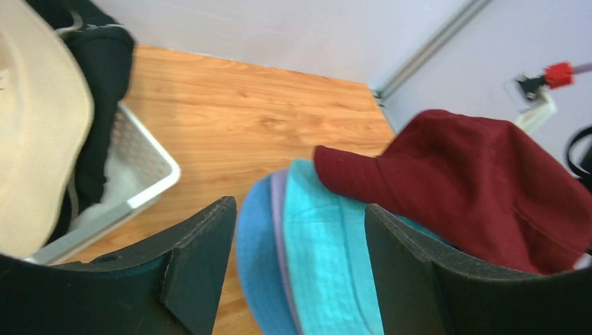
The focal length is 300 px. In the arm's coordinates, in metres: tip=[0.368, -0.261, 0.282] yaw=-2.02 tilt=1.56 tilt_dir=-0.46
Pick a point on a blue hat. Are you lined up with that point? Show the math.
Blue hat: at (260, 276)
Where the gripper would land if lowered straight down: (182, 319)
Gap right in the image ≈ 0.030 m
Gap up in the image ≈ 0.010 m
Image right, in the arm's axes = (cos(yaw), sin(yaw)) = (cos(-2.02), sin(-2.02)) = (-0.434, -0.901)
Image up, in the arm's axes = (-sin(yaw), cos(yaw)) = (0.901, -0.434)
Move = gap right * image right + gap up * image up = 0.030 * (-0.434, -0.901) + 0.010 * (0.901, -0.434) = (-0.004, -0.031) m
Goal = tip + move = (0.368, -0.261) + (-0.004, -0.031) = (0.364, -0.292) m
Distance to move = sqrt((-0.004)^2 + (-0.031)^2) = 0.031 m
Lined up (within 0.02 m)? 0.031 >= 0.02, so no
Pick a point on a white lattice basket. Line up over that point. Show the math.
White lattice basket: at (142, 170)
Where the gripper would land if lowered straight down: (182, 319)
Gap right in the image ≈ -0.095 m
Gap up in the image ≈ 0.149 m
Image right, in the arm's axes = (cos(yaw), sin(yaw)) = (cos(-2.02), sin(-2.02)) = (-0.434, -0.901)
Image up, in the arm's axes = (-sin(yaw), cos(yaw)) = (0.901, -0.434)
Move = gap right * image right + gap up * image up = -0.095 * (-0.434, -0.901) + 0.149 * (0.901, -0.434) = (0.175, 0.021) m
Goal = tip + move = (0.368, -0.261) + (0.175, 0.021) = (0.543, -0.240) m
Distance to move = sqrt(0.175^2 + 0.021^2) = 0.176 m
Lined up already (within 0.02 m)? 0.176 >= 0.02, so no
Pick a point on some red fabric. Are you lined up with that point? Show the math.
Red fabric: at (463, 174)
Where the gripper would land if lowered straight down: (182, 319)
Gap right in the image ≈ 0.100 m
Gap up in the image ≈ 0.041 m
Image right, in the arm's axes = (cos(yaw), sin(yaw)) = (cos(-2.02), sin(-2.02)) = (-0.434, -0.901)
Image up, in the arm's axes = (-sin(yaw), cos(yaw)) = (0.901, -0.434)
Move = gap right * image right + gap up * image up = 0.100 * (-0.434, -0.901) + 0.041 * (0.901, -0.434) = (-0.006, -0.108) m
Goal = tip + move = (0.368, -0.261) + (-0.006, -0.108) = (0.362, -0.369) m
Distance to move = sqrt((-0.006)^2 + (-0.108)^2) = 0.108 m
Lined up (within 0.02 m)? 0.108 >= 0.02, so no
